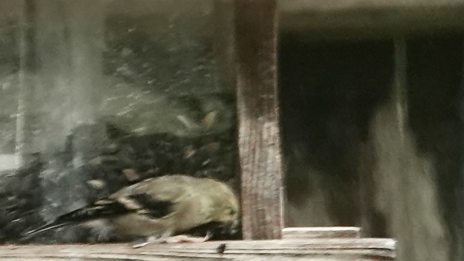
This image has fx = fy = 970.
Q1. Any idea how far the weathered wood plank at pixel column 259, row 112 is from the bird at pixel column 156, row 211, in centimetres? Number only.
A1. 7.6

Q2. Give the true size of the bird at pixel column 156, row 211 along its longest axis. Report lengths in centimetres. Number only.
A2. 11.6

Q3. Can you tell how far the weathered wood plank at pixel column 259, row 112 is from the camera, in centimetres? Number only.
A3. 51.8

Q4. Work out how far the bird at pixel column 156, row 211 is from the camera's viewpoint. Report lengths in centimetres. Number only.
A4. 51.8

